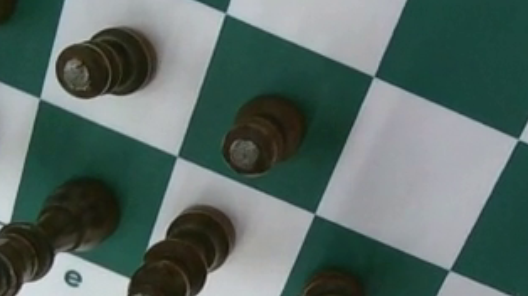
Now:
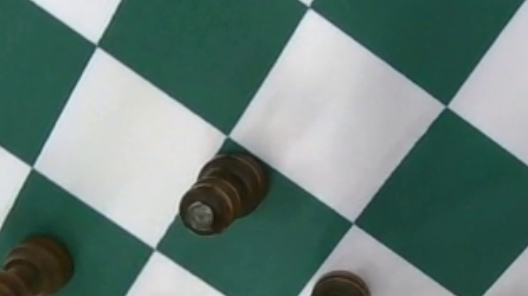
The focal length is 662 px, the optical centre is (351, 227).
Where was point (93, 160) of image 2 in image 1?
out of view
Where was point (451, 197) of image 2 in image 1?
out of view
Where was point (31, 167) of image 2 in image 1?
out of view
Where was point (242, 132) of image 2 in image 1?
out of view
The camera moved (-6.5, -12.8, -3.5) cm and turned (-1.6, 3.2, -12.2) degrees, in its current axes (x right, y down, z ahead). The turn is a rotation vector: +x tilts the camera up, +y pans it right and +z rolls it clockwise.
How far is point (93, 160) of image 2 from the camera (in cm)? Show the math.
Same point in image 1: out of view, so can't triangulate
Depth by eye ≈ 16.5 cm
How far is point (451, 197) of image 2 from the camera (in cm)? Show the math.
Same point in image 1: out of view, so can't triangulate
Depth by eye ≈ 15.7 cm
